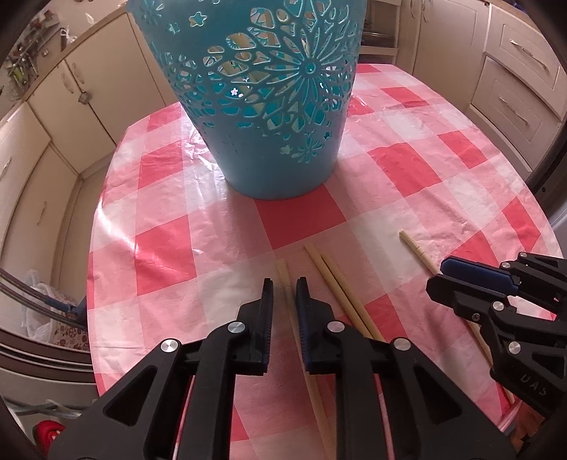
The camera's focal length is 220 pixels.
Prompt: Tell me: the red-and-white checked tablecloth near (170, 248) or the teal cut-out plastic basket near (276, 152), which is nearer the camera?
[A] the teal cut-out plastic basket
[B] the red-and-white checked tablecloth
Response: A

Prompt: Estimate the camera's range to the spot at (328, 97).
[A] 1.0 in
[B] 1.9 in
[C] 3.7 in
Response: C

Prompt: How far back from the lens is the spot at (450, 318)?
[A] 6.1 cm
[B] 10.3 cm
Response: B

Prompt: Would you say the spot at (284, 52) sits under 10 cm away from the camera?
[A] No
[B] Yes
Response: B

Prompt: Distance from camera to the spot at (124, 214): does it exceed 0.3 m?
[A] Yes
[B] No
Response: B

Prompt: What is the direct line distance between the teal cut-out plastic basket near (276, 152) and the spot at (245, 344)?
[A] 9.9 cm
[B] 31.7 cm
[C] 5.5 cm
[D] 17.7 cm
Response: A

